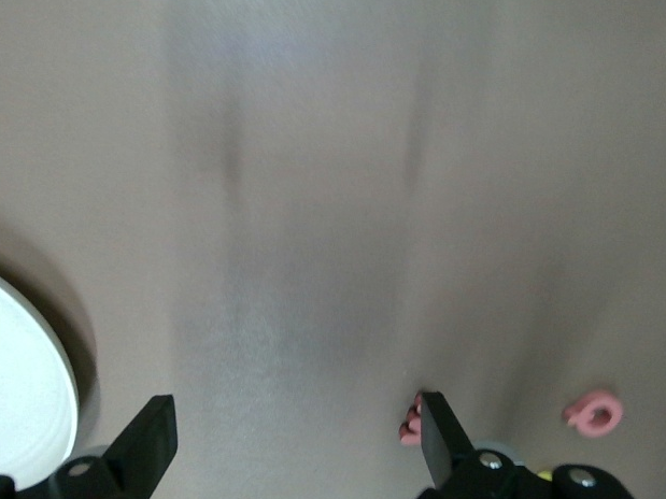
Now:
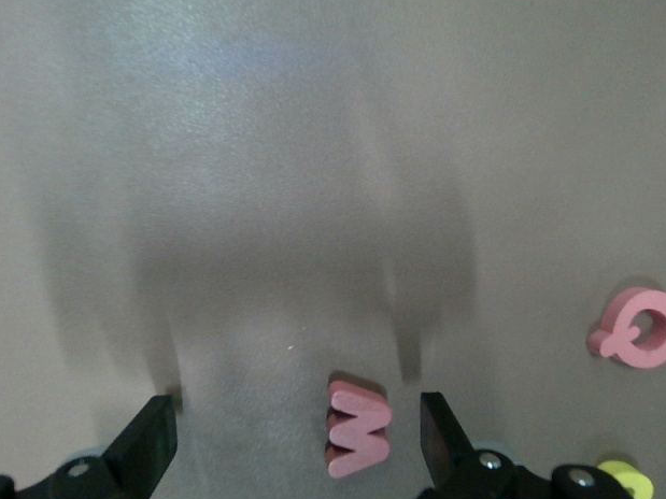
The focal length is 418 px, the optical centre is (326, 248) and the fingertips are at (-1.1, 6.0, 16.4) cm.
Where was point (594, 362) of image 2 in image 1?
[563, 425]
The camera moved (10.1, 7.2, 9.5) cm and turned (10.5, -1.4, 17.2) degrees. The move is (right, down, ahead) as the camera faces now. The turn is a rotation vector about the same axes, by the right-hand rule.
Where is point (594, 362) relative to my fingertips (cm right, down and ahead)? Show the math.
Match in image 1: (563, 425)
Lens distortion: small
Without the rotation = (563, 425) rotated by (-10.5, 1.4, -17.2) degrees = (656, 435)
Parallax in y = 435 - 362 = 73 px
Pixels from centre = 435 - 248 = 187 px
Depth = (focal length * move down - pixels from centre * move ahead) / parallax = (418 * 7.2 - 187 * 9.5) / 73 = (3009.6 - 1776.5) / 73 = 1233.1 / 73 = 16.9 cm
Right of the camera: about 11.0 cm
Down from the camera: about 4.7 cm
From the fingertips = (right, down, depth) - fingertips = (11.0, 4.7, 16.9) - (-1.1, 6.0, 16.4) = (12.1, -1.3, 0.5) cm
Would the fingertips close on that exact spot? no
